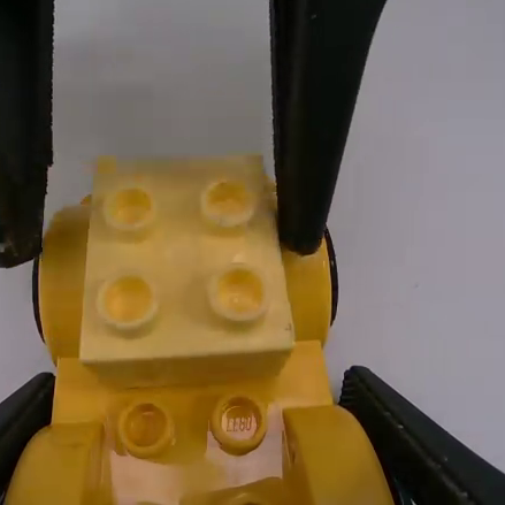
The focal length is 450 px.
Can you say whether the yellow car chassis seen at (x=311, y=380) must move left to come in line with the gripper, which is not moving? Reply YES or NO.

YES

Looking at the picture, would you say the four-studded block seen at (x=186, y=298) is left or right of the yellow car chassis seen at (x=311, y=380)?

Left

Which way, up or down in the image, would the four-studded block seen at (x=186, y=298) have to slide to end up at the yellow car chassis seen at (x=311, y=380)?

Down

